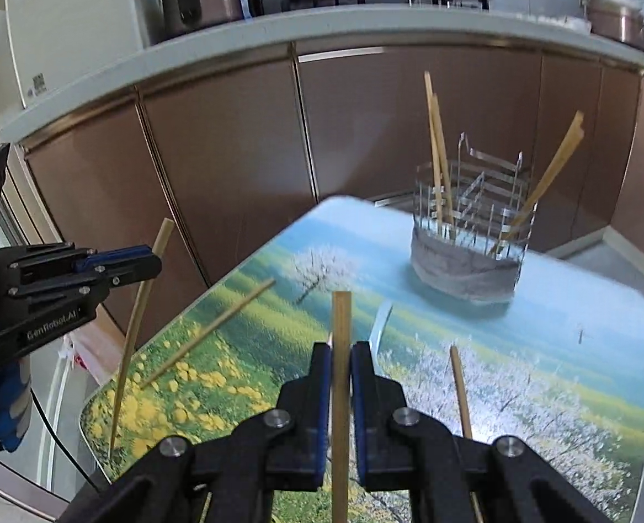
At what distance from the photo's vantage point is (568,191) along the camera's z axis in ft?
2.66

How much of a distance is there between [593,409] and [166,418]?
461 millimetres

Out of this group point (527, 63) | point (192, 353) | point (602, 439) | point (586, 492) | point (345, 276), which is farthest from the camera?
point (527, 63)

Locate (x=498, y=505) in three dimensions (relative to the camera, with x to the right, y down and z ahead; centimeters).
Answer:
(3.6, 5.2, 5.0)

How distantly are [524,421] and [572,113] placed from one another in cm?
81.6

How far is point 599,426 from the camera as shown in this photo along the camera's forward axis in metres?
0.23

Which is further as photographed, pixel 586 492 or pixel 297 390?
pixel 586 492

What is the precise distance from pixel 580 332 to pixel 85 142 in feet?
2.57

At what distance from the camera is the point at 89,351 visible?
0.67 meters

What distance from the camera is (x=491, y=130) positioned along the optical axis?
63.3 cm

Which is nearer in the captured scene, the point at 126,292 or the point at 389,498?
the point at 389,498

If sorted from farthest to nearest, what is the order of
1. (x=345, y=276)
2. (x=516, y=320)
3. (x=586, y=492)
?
(x=345, y=276), (x=516, y=320), (x=586, y=492)

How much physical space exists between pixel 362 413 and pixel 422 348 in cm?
29.3

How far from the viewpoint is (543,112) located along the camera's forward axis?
63.1cm

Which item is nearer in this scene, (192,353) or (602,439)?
(602,439)

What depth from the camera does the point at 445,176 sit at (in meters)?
0.37

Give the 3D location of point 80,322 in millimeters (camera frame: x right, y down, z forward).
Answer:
(-135, 33, 152)

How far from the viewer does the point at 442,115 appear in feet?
1.94

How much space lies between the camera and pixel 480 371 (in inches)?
12.40

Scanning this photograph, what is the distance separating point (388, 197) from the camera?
67.7 centimetres

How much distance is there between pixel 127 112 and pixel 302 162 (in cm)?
32.2

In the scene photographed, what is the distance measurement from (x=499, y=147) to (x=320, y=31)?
1.558ft

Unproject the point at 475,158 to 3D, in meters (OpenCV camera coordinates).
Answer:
(0.337, -0.228, 0.668)
